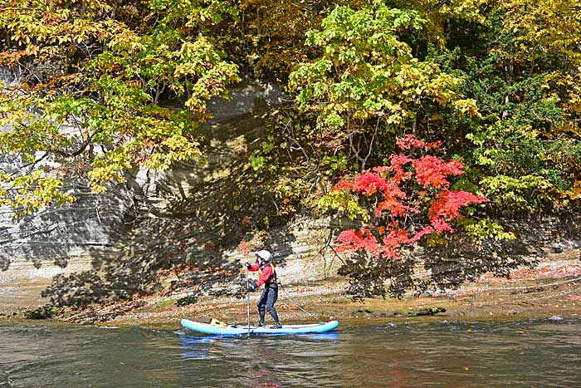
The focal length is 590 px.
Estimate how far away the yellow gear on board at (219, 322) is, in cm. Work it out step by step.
Edge pixels: (210, 320), (228, 326)
Actual size ≈ 38.0 cm
Apparent size = √((228 − 210)² + (326 − 320)²) = 19 px
Depth = focal length × actual size ÷ apparent size = 590 × 38.0 ÷ 19 = 1180.0 cm
